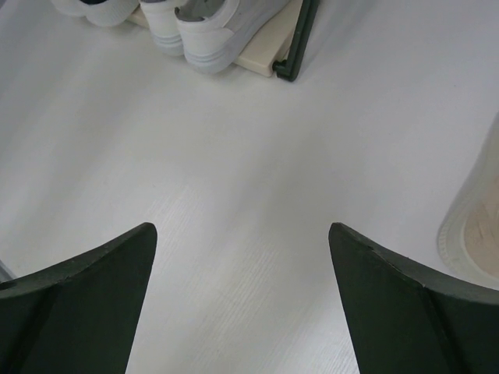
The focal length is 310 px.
the sole at (453, 251) offset from the gripper tips along pointing direction: 0.068 m
fingertip-to-chunky white sneaker at (217, 29) distance: 0.311 m
